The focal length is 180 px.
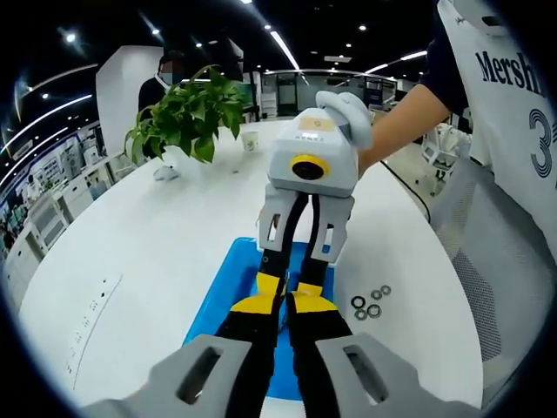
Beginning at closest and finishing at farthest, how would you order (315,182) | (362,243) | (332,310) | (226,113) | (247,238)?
1. (332,310)
2. (315,182)
3. (247,238)
4. (362,243)
5. (226,113)

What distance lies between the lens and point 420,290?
185mm

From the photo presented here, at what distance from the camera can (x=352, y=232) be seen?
300 mm

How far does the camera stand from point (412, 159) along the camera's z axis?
2893 millimetres

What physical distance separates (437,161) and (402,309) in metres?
2.366

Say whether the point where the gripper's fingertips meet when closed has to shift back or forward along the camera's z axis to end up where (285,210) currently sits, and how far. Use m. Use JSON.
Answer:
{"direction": "forward", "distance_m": 0.055}

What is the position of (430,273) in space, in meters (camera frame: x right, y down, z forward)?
(0.228, 0.098, 0.203)

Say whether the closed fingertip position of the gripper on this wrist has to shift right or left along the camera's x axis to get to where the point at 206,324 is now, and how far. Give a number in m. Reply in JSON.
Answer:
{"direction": "left", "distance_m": 0.079}

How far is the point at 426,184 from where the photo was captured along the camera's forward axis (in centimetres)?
205.6

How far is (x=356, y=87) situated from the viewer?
4798 mm

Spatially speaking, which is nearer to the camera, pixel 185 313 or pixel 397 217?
pixel 185 313

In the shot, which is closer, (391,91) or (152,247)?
(152,247)

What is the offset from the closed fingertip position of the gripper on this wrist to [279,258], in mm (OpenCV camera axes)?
(-6, -16, 43)

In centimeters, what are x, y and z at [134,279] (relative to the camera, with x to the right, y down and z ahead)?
(-25.3, 11.8, 22.3)

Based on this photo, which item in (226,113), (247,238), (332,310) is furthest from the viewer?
(226,113)

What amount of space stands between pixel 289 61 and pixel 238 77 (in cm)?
451.0

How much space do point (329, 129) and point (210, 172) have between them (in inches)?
21.07

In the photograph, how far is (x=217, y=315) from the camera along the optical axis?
16.5cm

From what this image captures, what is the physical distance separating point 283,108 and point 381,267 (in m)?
6.529

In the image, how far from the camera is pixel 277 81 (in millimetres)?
5198

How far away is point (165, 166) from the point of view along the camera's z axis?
547 millimetres

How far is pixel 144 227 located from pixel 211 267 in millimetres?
236

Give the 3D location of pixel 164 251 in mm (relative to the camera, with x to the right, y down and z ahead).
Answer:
(-217, 75, 282)

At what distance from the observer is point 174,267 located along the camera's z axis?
0.252 metres

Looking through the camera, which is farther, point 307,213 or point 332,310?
point 307,213

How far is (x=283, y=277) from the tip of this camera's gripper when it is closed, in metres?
0.039

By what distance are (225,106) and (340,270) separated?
0.471 meters
